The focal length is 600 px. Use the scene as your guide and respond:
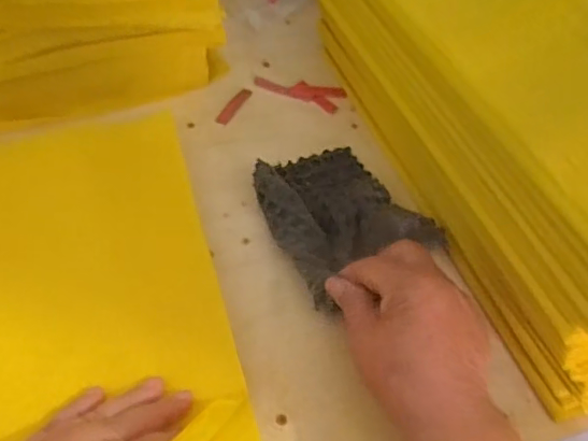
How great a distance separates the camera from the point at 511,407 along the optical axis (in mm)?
382

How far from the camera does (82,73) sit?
1.564 feet

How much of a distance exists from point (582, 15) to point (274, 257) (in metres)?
0.23

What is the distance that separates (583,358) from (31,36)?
42.1cm

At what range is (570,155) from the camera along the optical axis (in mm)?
294

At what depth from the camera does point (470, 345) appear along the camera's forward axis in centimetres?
33.3

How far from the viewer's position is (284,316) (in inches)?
15.62

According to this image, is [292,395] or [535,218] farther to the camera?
[292,395]

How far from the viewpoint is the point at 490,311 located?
409mm

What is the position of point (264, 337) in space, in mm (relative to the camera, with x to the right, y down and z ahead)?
(-19, 76, 388)

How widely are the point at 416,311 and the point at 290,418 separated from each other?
10.4 centimetres

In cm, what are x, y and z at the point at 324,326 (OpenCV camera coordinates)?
(2.0, 7.0, 39.3)

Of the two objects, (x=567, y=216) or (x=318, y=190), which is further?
(x=318, y=190)

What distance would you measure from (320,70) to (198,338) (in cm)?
29.5

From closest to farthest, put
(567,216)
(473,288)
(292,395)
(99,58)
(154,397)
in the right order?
(567,216), (154,397), (292,395), (473,288), (99,58)

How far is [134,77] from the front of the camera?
492 millimetres

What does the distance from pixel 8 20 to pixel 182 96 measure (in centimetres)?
14.9

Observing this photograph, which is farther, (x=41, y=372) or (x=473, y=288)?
(x=473, y=288)

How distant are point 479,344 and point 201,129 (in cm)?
28.0

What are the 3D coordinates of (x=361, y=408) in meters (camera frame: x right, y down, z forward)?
(0.041, 0.113, 0.362)

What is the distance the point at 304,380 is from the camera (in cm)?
37.3

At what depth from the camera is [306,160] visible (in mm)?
480

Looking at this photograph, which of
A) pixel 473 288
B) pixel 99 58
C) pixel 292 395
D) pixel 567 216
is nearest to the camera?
pixel 567 216
